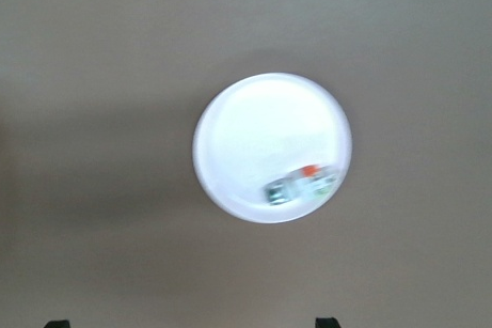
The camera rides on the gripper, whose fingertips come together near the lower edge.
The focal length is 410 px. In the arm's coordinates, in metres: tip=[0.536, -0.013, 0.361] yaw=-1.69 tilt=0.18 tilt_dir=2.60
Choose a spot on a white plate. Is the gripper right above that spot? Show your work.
White plate: pixel (246, 131)
Spot straight below the gripper: (230, 143)
Gap right in the picture: about 0.019 m
Gap up in the picture: about 0.013 m
Picture right, in the arm's axes = (cos(yaw), sin(yaw)) = (cos(-1.69), sin(-1.69)) = (-0.119, -0.993)
Picture up, in the arm's axes = (-sin(yaw), cos(yaw)) = (0.993, -0.119)
Move = gap right * picture right + gap up * picture up = 0.019 * (-0.119, -0.993) + 0.013 * (0.993, -0.119) = (0.011, -0.020) m
Goal = tip + move = (0.536, -0.013) + (0.011, -0.020) = (0.547, -0.033) m
Length of the move = sqrt(0.011^2 + (-0.020)^2) = 0.023 m
Lined up (within 0.02 m)? 0.023 >= 0.02, so no
